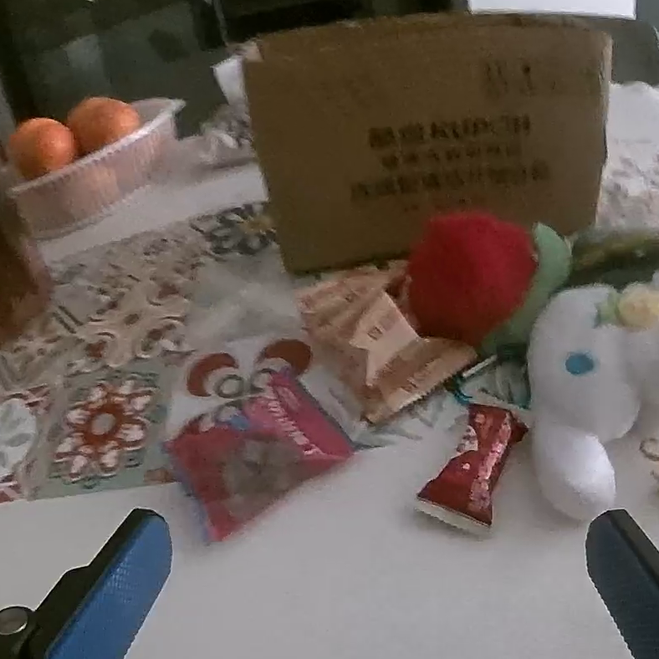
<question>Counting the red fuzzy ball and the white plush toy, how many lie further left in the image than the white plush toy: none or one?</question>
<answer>one</answer>
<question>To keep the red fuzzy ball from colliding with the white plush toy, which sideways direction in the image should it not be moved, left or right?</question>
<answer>right</answer>
